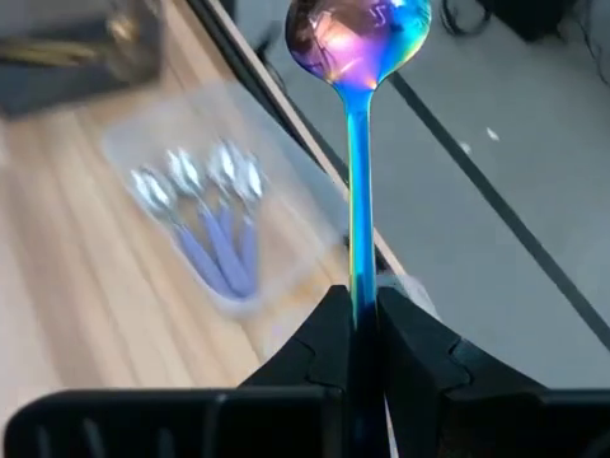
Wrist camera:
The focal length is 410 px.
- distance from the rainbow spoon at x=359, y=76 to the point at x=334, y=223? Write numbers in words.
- Thirty-three centimetres.
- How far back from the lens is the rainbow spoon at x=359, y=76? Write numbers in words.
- Twelve centimetres.
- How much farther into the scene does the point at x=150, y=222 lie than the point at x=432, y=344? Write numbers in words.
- Thirty-four centimetres.
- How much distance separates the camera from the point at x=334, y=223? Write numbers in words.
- Forty-four centimetres.
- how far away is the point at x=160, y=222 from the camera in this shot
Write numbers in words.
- Forty-one centimetres.
